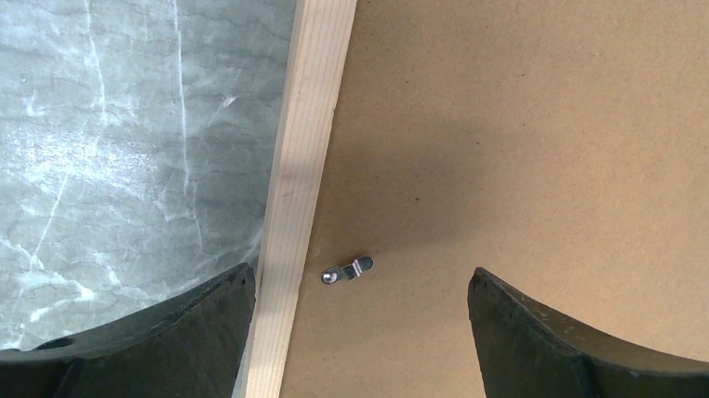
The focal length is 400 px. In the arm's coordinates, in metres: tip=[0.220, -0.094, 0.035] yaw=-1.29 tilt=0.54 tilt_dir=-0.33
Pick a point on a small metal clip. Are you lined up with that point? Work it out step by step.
Small metal clip: pixel (336, 273)
Spot straight below the gripper: (348, 249)
Gap right in the picture ≈ -0.005 m
Gap up in the picture ≈ -0.011 m
Picture right, in the arm's axes = (cos(yaw), sin(yaw)) = (cos(-1.29), sin(-1.29)) = (0.277, -0.961)
Picture up, in the arm's axes = (-sin(yaw), cos(yaw)) = (0.961, 0.277)
Move = gap right × picture right + gap up × picture up = -0.005 × (0.277, -0.961) + (-0.011) × (0.961, 0.277) = (-0.012, 0.002) m
Target = tip + move = (0.220, -0.094) + (-0.012, 0.002) = (0.208, -0.092) m
Length of the move = √((-0.012)² + 0.002²) = 0.012 m
Lined up (within 0.02 m)? 0.012 < 0.02, so yes
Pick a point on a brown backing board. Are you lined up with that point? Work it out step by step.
Brown backing board: pixel (550, 155)
Spot straight below the gripper: (348, 249)
Gap right in the picture ≈ 0.090 m
Gap up in the picture ≈ 0.032 m
Picture right, in the arm's axes = (cos(yaw), sin(yaw)) = (cos(-1.29), sin(-1.29)) = (0.277, -0.961)
Picture up, in the arm's axes = (-sin(yaw), cos(yaw)) = (0.961, 0.277)
Move = gap right × picture right + gap up × picture up = 0.090 × (0.277, -0.961) + 0.032 × (0.961, 0.277) = (0.056, -0.078) m
Target = tip + move = (0.220, -0.094) + (0.056, -0.078) = (0.276, -0.172) m
Length of the move = √(0.056² + (-0.078)²) = 0.096 m
Lined up (within 0.02 m)? 0.096 ≥ 0.02, so no
